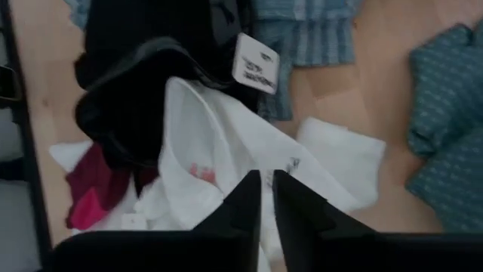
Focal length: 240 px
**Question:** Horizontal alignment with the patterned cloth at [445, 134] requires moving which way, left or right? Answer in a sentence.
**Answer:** It's right for the patterned cloth at [445, 134].

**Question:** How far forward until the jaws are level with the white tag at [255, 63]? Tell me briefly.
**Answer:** Looks like 10.3 centimeters.

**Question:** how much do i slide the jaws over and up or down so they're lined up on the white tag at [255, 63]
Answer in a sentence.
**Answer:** Move 0.2 centimeters to the left and 4.2 centimeters up.

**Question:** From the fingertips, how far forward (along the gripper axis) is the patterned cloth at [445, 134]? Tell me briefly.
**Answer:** 9.3 centimeters more.

